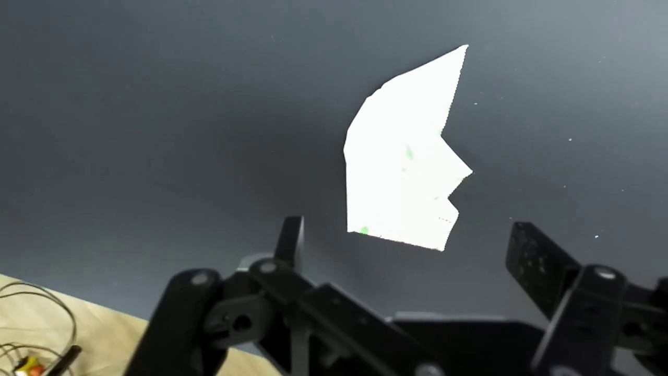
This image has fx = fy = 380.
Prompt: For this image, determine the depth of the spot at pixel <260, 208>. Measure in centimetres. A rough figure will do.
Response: 50 cm

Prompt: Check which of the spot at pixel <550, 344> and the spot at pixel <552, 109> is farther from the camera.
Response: the spot at pixel <552, 109>

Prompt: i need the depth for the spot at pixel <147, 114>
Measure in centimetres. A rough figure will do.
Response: 45 cm

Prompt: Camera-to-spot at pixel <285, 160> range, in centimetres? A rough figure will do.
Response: 47 cm

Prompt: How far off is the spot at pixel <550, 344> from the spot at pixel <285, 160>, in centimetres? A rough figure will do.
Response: 41 cm

